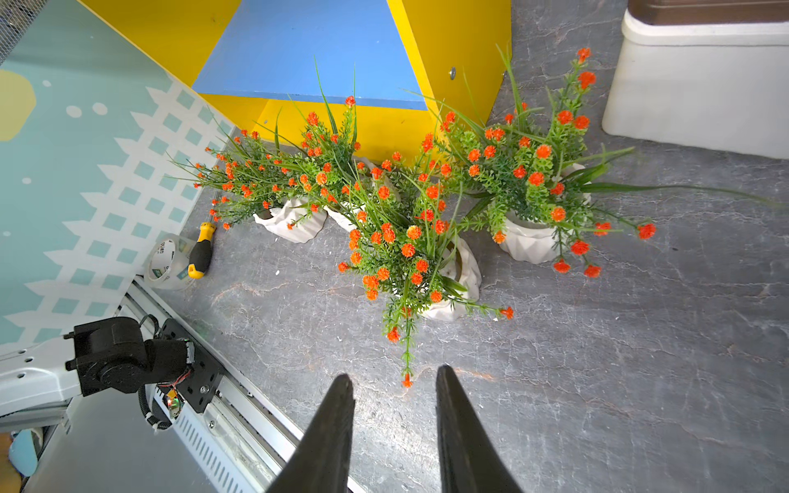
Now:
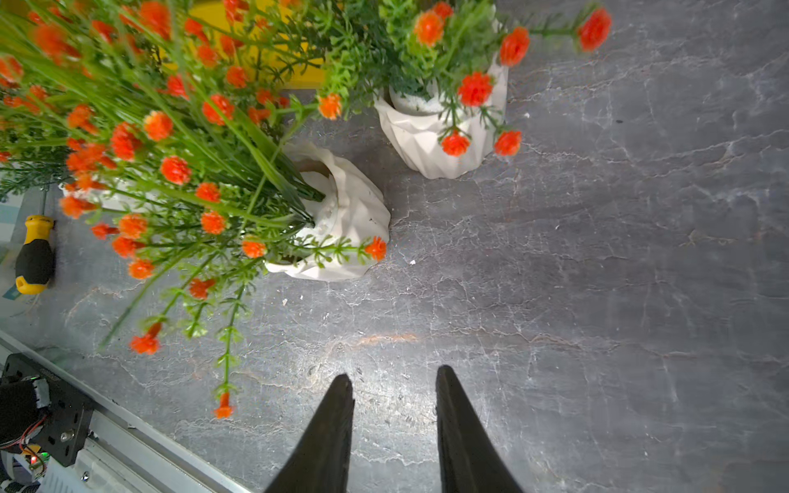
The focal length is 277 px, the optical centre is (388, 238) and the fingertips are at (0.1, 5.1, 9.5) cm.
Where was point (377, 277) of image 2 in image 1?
[465, 324]
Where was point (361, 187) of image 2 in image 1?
[472, 260]
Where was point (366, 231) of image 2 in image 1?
[472, 292]
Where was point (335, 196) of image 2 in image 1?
[457, 265]
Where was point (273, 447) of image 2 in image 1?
[365, 437]
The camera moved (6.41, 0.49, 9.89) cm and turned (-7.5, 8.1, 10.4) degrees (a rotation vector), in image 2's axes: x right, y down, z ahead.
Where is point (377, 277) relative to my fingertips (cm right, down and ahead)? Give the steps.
In image 1: (465, 324)
Lens distortion: small
Corrected for the turn = (465, 324) rotated by (7.5, -8.1, -10.4) degrees = (433, 273)
Shift in x = 433 - 377 = 56 px
Pixels from centre = 433 - 388 = 45 px
Depth = (focal length × move right - pixels from centre × move ahead) / shift = (277 × 6.41 - 45 × 9.89) / 56 = (1775.57 - 445.05) / 56 = 1330.52 / 56 = 23.8 cm
Right of the camera ≈ -1.0 cm
Down from the camera ≈ 3.1 cm
From the fingertips = (right, down, depth) - fingertips = (-1.0, 3.1, 23.8) - (0.1, 5.1, 9.5) = (-1.1, -2.0, 14.3) cm
Would the fingertips close on that exact spot? no
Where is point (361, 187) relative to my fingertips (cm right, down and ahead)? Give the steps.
In image 1: (472, 260)
Lens distortion: small
Corrected for the turn = (472, 260) rotated by (7.5, -8.1, -10.4) degrees = (430, 212)
Shift in x = 430 - 361 = 69 px
Pixels from centre = 430 - 388 = 42 px
Depth = (focal length × move right - pixels from centre × move ahead) / shift = (277 × 6.41 - 42 × 9.89) / 69 = (1775.57 - 415.38) / 69 = 1360.19 / 69 = 19.7 cm
Right of the camera ≈ -1.9 cm
Down from the camera ≈ -3.4 cm
From the fingertips = (right, down, depth) - fingertips = (-1.9, -3.4, 19.7) - (0.1, 5.1, 9.5) = (-2.0, -8.5, 10.2) cm
Would the fingertips close on that exact spot? no
